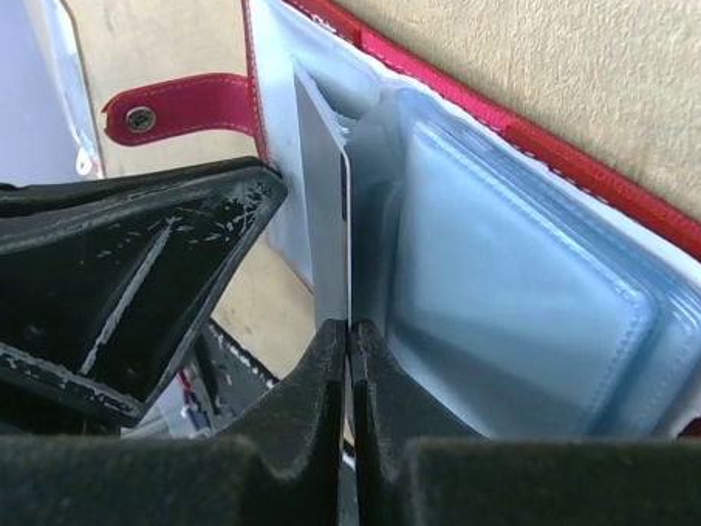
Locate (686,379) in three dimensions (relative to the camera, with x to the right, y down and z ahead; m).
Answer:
(0.045, 0.016, 0.081)

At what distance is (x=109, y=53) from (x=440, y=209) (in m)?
0.31

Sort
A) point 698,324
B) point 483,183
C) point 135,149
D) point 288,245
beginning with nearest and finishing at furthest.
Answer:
point 698,324 < point 483,183 < point 288,245 < point 135,149

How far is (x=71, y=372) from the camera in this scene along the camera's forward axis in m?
0.17

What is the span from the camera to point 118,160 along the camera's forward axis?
459 millimetres

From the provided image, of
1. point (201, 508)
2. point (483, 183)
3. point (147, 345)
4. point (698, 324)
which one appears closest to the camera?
point (201, 508)

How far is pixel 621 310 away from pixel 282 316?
0.633 ft

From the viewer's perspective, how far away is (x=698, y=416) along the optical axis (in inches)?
3.50

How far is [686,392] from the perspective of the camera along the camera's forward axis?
83mm

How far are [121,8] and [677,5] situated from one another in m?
0.29

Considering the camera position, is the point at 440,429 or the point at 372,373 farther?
the point at 372,373

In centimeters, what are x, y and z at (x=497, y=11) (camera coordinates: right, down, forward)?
(2.5, -4.3, 10.4)

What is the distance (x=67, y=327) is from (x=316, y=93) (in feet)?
0.32

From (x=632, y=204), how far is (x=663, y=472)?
0.216ft

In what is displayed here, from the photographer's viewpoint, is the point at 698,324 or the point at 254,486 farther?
the point at 698,324

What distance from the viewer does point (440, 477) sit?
0.03 m

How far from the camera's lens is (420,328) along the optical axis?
0.13m

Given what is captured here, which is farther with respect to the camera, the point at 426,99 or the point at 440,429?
the point at 426,99

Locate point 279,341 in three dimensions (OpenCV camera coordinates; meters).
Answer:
(-0.033, 0.036, 0.279)

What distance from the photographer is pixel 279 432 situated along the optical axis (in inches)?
3.16

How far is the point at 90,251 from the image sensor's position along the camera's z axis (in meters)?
0.17

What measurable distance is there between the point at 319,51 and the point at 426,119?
4.1 cm

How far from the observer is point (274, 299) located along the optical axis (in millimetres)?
265
